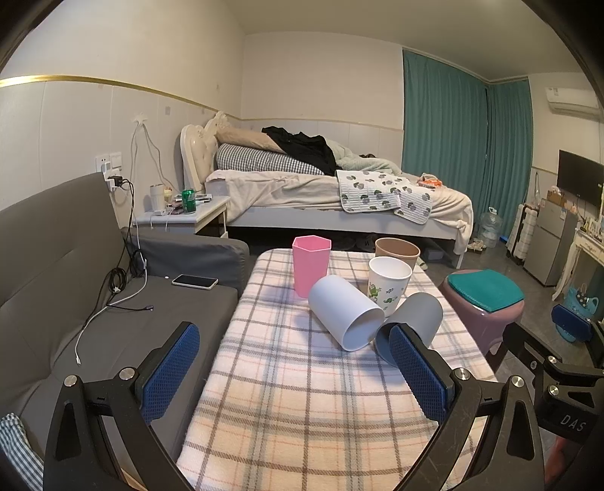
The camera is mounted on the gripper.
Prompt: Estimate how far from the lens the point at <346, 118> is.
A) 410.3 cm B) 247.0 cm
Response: B

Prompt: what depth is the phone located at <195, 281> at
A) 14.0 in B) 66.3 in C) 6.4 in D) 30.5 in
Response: D

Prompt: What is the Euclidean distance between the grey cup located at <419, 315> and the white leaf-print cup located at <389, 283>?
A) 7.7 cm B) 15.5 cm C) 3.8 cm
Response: A

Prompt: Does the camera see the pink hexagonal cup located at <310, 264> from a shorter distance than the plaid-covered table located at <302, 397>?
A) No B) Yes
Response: A

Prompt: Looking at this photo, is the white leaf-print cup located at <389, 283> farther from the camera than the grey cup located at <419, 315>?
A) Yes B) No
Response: A

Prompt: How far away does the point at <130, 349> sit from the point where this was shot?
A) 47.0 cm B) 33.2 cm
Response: A

